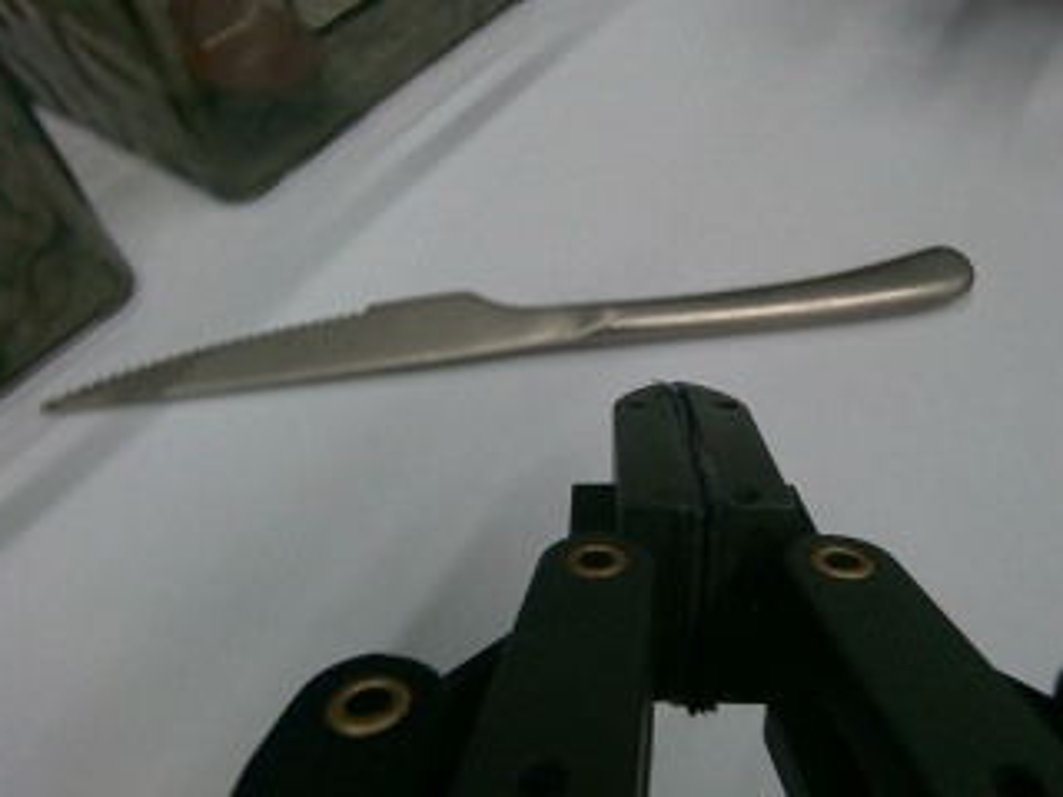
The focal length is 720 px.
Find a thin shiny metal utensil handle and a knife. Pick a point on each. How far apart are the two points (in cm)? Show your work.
Thin shiny metal utensil handle: pixel (918, 280), depth ≈ 19.8 cm
Knife: pixel (453, 327), depth ≈ 18.0 cm
Difference in the image plane ≈ 12.5 cm
Depth difference = 19.8 − 18.0 = 1.8 cm
Straight-line distance = √(difference in the image plane² + depth difference²) = √(12.5² + 1.8²) = 12.6 cm
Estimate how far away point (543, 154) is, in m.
0.22
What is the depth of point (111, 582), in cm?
14.1
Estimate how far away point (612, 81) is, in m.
0.24
